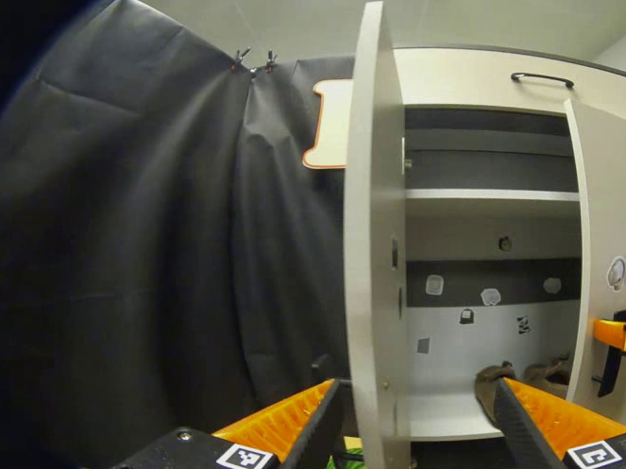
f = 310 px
(1) distance camera the pale grey two-door shoe cabinet near (493,77)
Solution: 38.2 cm
(2) is the point at (363,84) closer than 7.9 cm to the camera
Reply YES or NO.
Solution: NO
(3) Please tell me the depth of the point at (484,125) as seen from the camera.
Solution: 44.6 cm
(4) What distance is there between the pale grey two-door shoe cabinet near (493,77) and the point at (596,69)?
Solution: 24.4 cm
(5) Distance from camera to the point at (271,339): does it exceed 60 cm? Reply YES or NO.
Solution: YES
(6) With the point at (239,432) as zero, what's the depth of the point at (596,69)?
Solution: 21.1 cm
(7) Which is at a greater distance from the camera, the point at (465,192) or the point at (458,247)?
Solution: the point at (458,247)
(8) If you measured straight from the point at (239,432) to the point at (271,339) with a ruler, what would you get?
Solution: 66.9 cm
